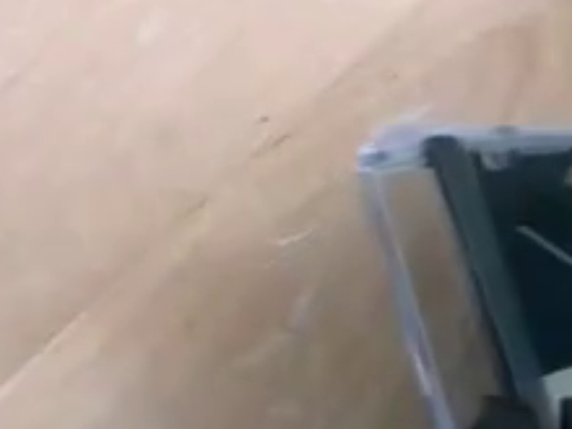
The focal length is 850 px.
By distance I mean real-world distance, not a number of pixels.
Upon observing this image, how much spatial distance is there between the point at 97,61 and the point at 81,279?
0.037 m

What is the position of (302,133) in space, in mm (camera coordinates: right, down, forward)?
(4, -15, 169)

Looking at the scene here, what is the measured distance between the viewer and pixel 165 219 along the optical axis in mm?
149

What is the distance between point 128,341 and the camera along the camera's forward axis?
14.0 cm

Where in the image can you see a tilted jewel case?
(523, 297)

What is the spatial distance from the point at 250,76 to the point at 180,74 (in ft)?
0.046

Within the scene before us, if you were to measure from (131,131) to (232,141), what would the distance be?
0.062 feet

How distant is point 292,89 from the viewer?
171mm

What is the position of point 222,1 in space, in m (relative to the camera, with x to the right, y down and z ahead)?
(-0.011, -0.039, 0.167)

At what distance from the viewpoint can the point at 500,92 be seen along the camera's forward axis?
0.675ft

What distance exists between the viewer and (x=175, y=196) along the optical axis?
0.151 m

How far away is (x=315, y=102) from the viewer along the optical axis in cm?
17.3

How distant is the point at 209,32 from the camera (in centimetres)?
16.3

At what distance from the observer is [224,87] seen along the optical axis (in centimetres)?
16.2
